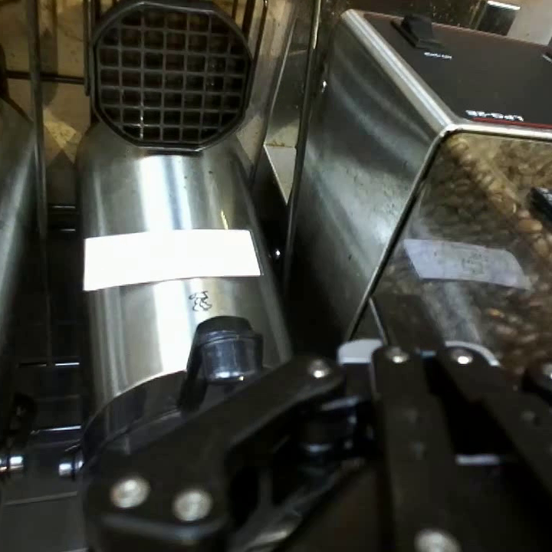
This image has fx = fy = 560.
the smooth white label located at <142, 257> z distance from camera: 34.5cm
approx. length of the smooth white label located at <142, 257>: 10.4cm
